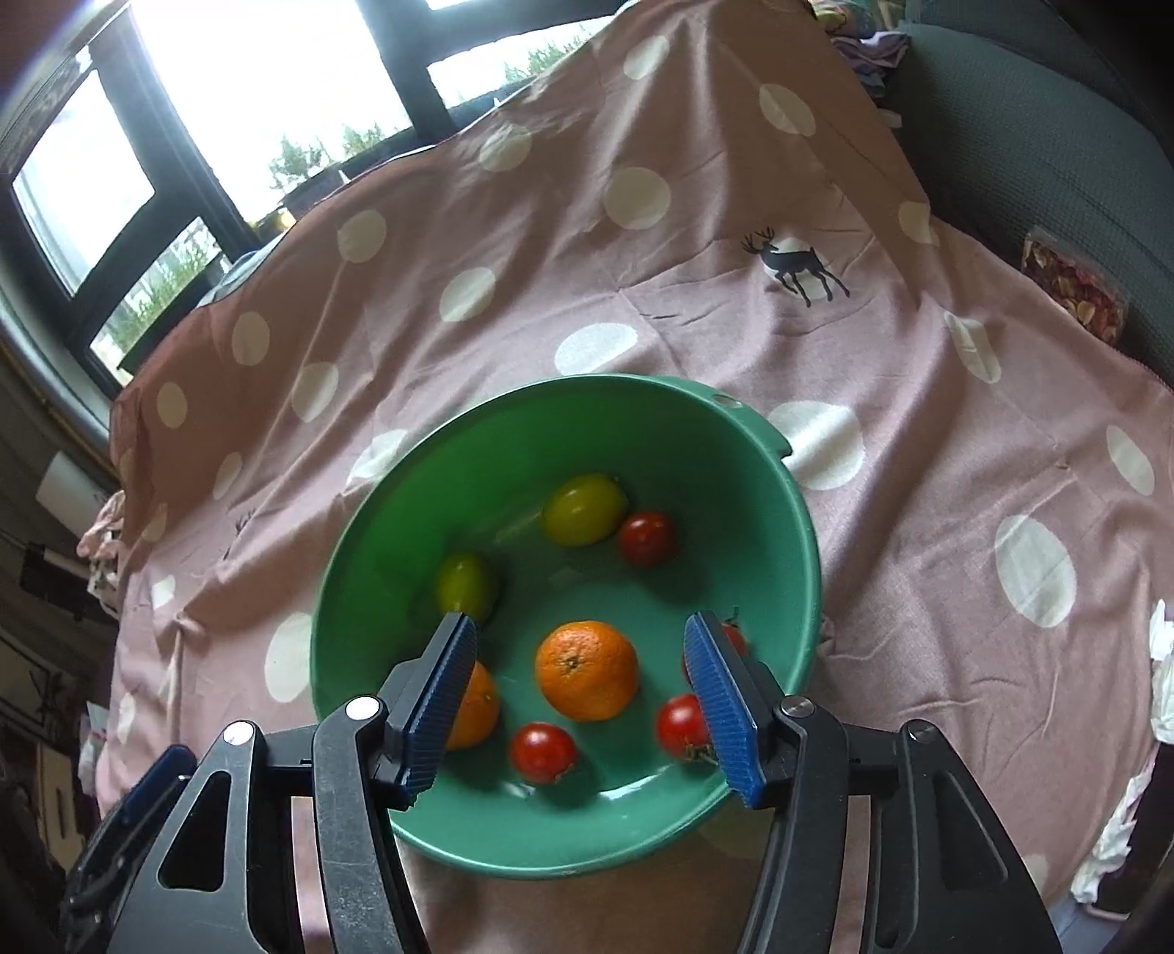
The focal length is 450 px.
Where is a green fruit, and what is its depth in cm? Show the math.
Pixel: (585, 511)
Edges: (544, 531), (622, 492)
Span in the image = sqrt((622 - 544)^2 + (531 - 492)^2) = 87 px
Real span: about 4.5 cm
Distance from the camera = focal length * real span / span in the image = 450 * 4.5 / 87 = 23.3 cm
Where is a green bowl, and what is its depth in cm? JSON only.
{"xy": [687, 452], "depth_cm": 19.8}
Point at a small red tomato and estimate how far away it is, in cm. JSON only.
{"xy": [544, 750], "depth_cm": 16.8}
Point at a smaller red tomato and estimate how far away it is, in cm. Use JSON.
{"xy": [682, 733], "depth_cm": 15.4}
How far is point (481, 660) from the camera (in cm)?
22.2
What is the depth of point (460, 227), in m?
0.425
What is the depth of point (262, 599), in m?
0.300
